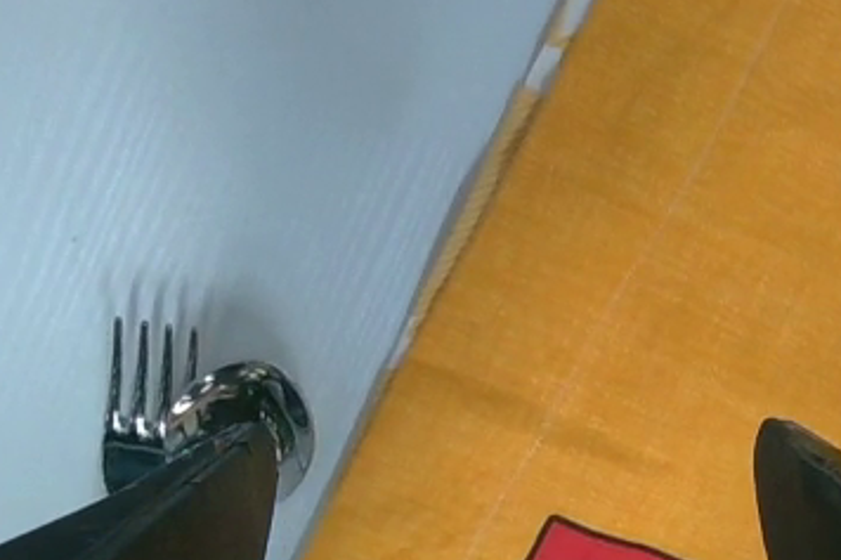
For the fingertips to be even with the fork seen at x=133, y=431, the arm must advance 6.8 centimeters.
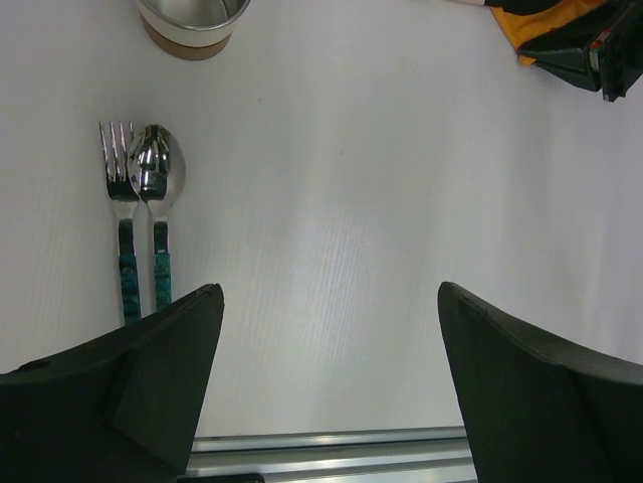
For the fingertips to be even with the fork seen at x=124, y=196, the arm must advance 13.4 centimeters.
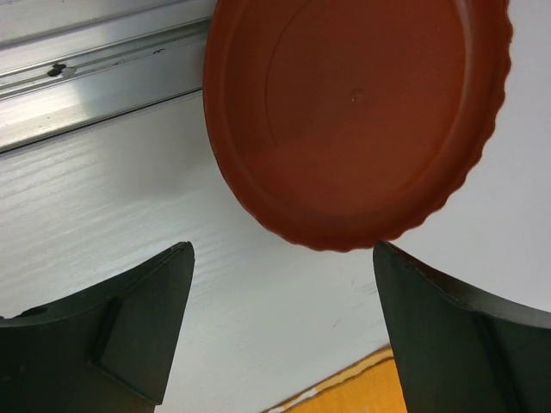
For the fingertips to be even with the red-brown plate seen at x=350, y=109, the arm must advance 8.0 centimeters.
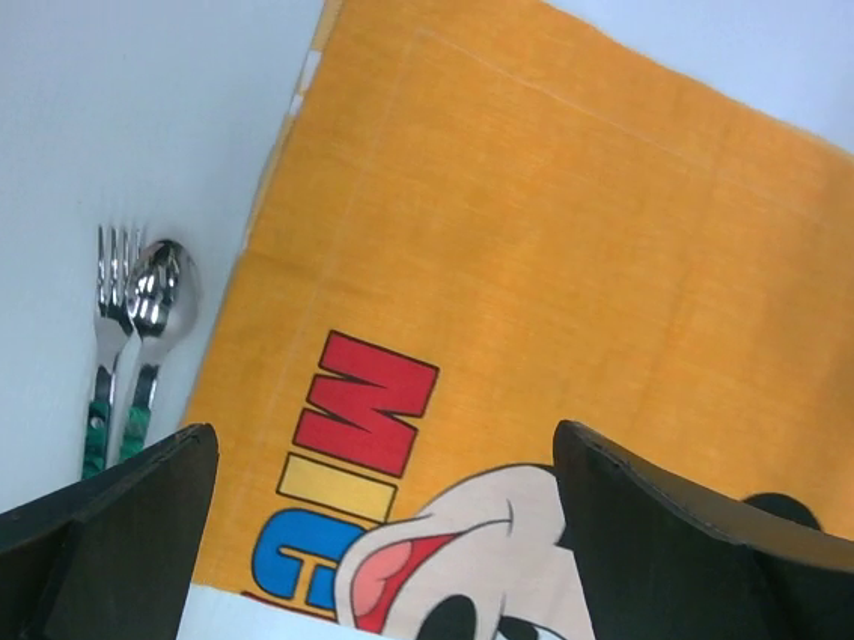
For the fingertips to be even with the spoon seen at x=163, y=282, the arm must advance 17.2 centimeters.
